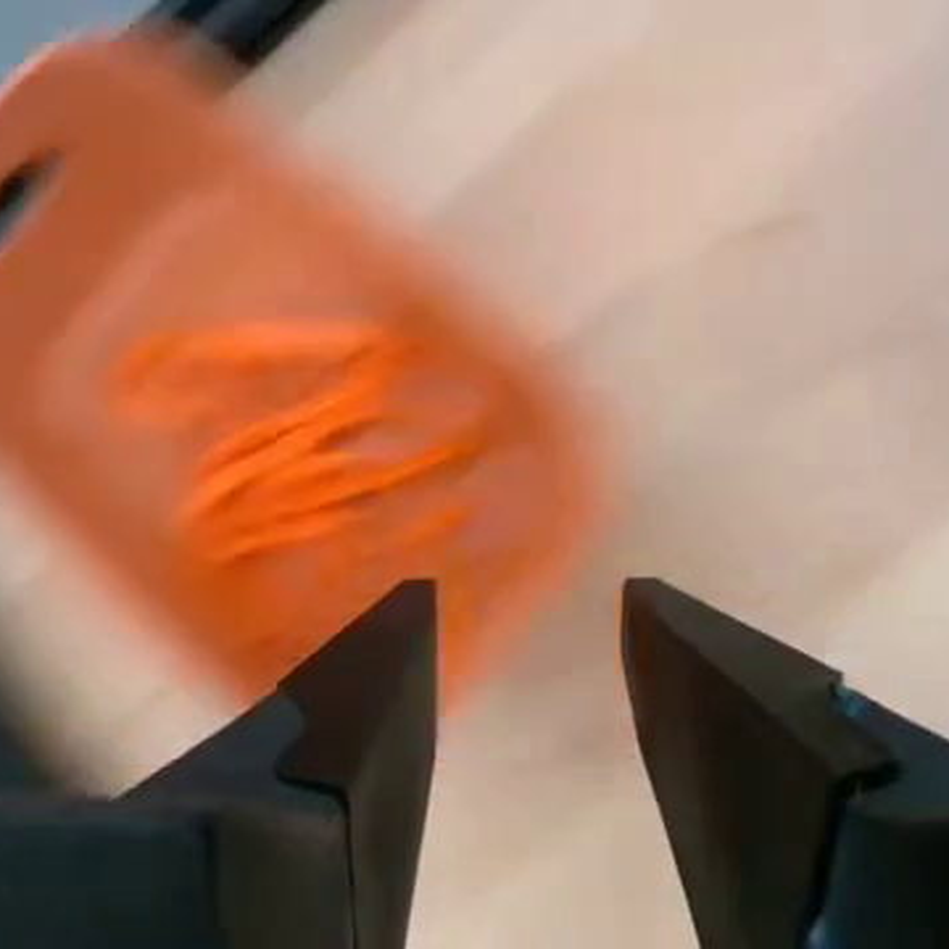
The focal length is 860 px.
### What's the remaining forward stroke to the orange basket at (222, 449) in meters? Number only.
0.115

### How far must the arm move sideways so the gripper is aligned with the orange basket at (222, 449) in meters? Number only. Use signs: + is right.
-0.070

